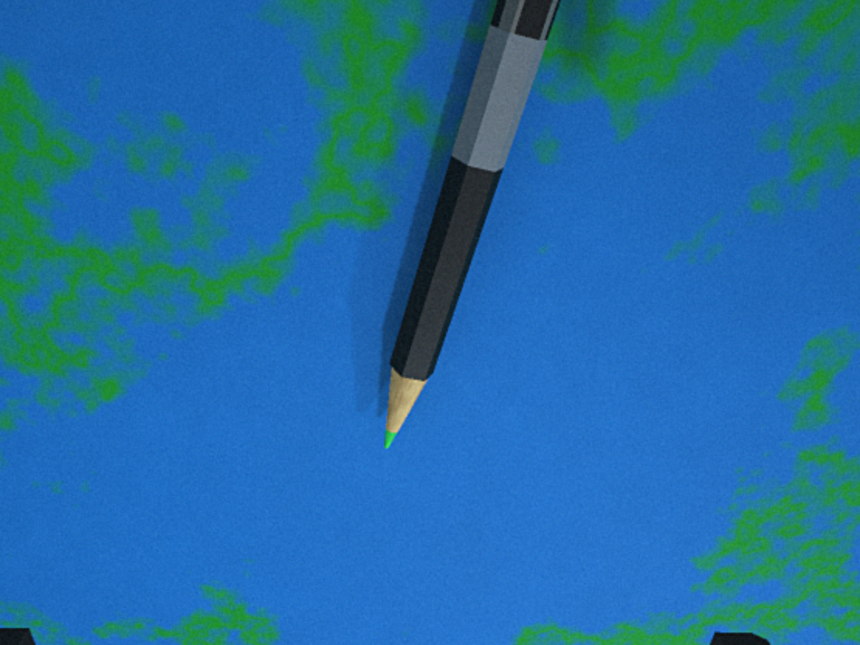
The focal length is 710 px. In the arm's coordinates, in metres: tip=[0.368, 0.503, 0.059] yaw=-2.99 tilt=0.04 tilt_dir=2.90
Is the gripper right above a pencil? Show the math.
Pencil: at (470, 182)
Going straight down, the gripper lands at: (360, 407)
Gap right in the picture ≈ 0.019 m
Gap up in the picture ≈ 0.051 m
Picture right, in the arm's axes = (cos(yaw), sin(yaw)) = (cos(-2.99), sin(-2.99)) = (-0.989, -0.151)
Picture up, in the arm's axes = (-sin(yaw), cos(yaw)) = (0.151, -0.989)
Move = gap right × picture right + gap up × picture up = 0.019 × (-0.989, -0.151) + 0.051 × (0.151, -0.989) = (-0.011, -0.053) m
New position = tip + move = (0.368, 0.503) + (-0.011, -0.053) = (0.357, 0.450) m
Distance to move = √((-0.011)² + (-0.053)²) = 0.054 m
Lined up (within 0.02 m)? 0.054 ≥ 0.02, so no
